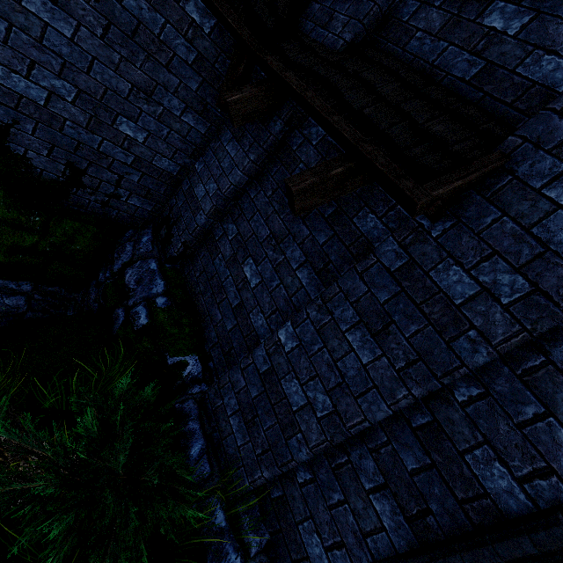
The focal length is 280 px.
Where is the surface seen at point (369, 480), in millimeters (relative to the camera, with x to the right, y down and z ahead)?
(653, 1488, 2102)

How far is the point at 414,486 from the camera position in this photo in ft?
6.31

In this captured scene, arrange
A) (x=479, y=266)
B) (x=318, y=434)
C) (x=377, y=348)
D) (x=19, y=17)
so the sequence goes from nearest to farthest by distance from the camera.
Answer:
(x=479, y=266) < (x=377, y=348) < (x=318, y=434) < (x=19, y=17)

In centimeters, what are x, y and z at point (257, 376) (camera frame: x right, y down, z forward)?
(-23, 90, 265)

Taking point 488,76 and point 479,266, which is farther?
point 488,76

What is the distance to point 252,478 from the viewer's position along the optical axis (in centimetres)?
248

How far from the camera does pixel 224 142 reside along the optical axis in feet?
12.2

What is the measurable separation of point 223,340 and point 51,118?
3155mm

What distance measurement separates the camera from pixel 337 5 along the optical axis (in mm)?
2910

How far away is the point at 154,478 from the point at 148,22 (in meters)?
4.16

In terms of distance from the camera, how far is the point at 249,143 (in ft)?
11.1

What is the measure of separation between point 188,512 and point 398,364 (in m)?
1.80

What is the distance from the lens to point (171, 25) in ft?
9.78

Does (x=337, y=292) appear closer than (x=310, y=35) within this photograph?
Yes

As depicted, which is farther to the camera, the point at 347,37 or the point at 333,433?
the point at 347,37

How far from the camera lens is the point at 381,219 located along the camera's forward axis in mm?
2416

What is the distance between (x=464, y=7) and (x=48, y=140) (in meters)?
4.38

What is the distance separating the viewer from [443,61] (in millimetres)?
2338

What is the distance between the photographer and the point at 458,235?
6.07 ft

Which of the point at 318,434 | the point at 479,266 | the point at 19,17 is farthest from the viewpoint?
the point at 19,17

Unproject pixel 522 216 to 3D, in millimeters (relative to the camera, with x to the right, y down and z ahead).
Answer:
(1423, -382, 1665)

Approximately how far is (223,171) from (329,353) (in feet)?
8.65

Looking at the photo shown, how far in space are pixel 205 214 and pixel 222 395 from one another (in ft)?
7.33
